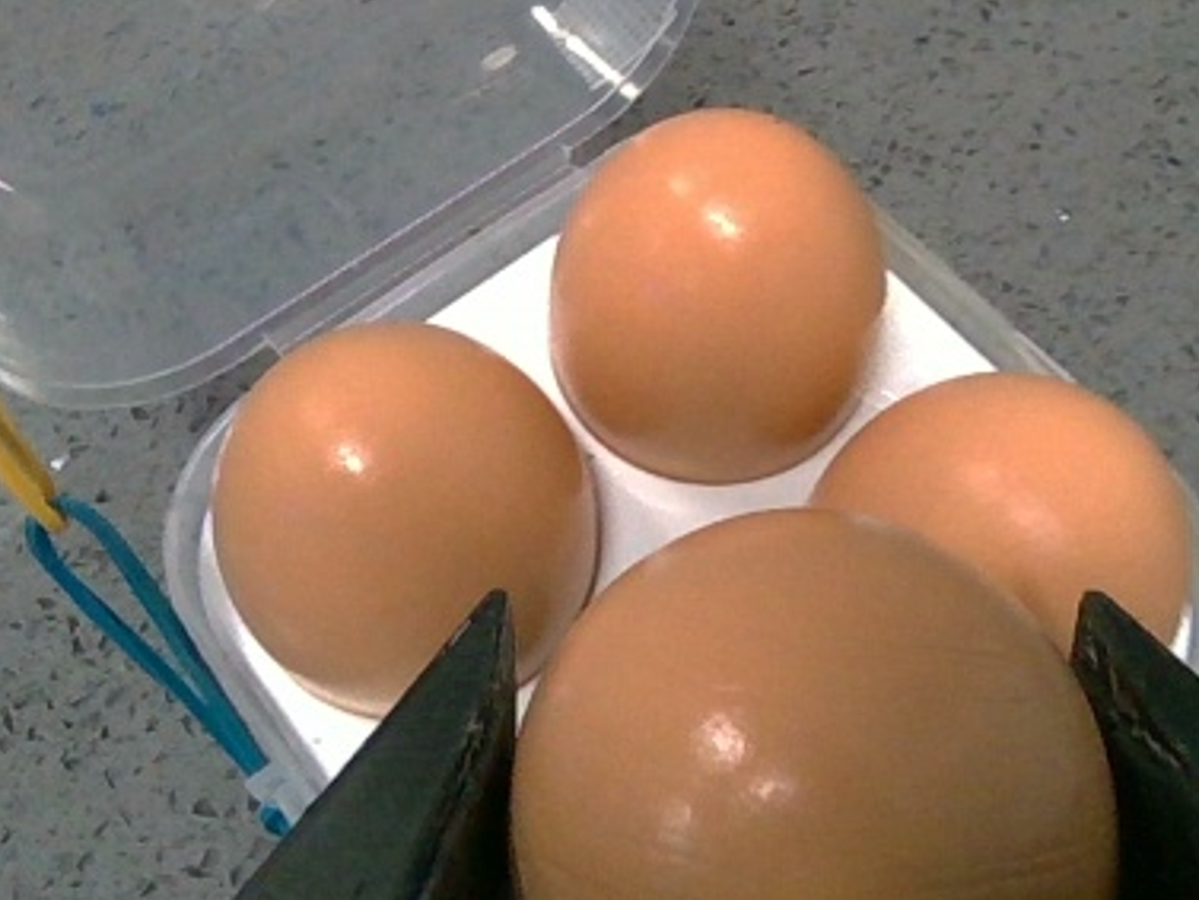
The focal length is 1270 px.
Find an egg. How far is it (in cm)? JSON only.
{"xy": [818, 822], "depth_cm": 7.2}
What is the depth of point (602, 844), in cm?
7.6
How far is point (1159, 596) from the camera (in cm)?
12.5
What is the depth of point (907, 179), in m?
0.218
